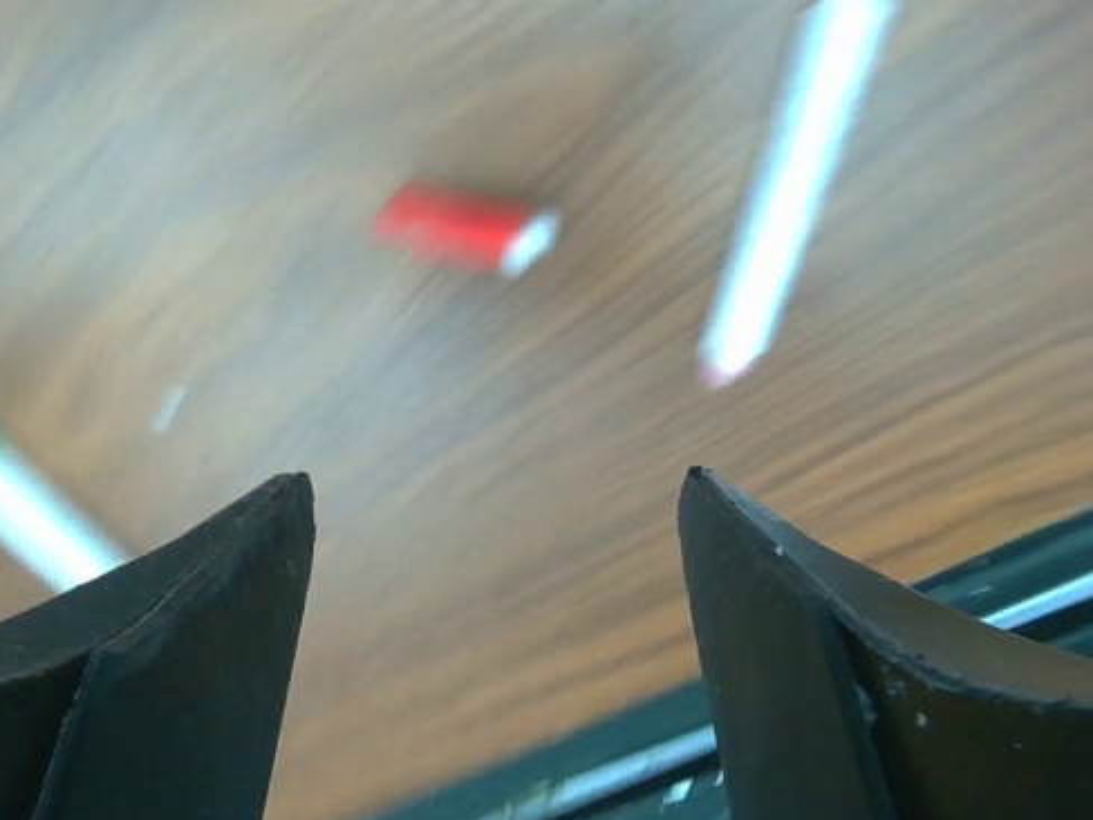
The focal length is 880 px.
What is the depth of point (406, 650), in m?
0.29
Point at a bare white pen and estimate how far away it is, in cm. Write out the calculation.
Location: (838, 39)
Edge pixels: (769, 124), (843, 150)
Size in the image = √((843 − 769)² + (150 − 124)²) = 78 px
True size ≈ 1.9 cm
Distance from the camera = focal length × true size ÷ size in the image = 880 × 1.9 ÷ 78 = 21.4 cm
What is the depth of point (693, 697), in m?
0.29
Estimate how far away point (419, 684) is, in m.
0.29
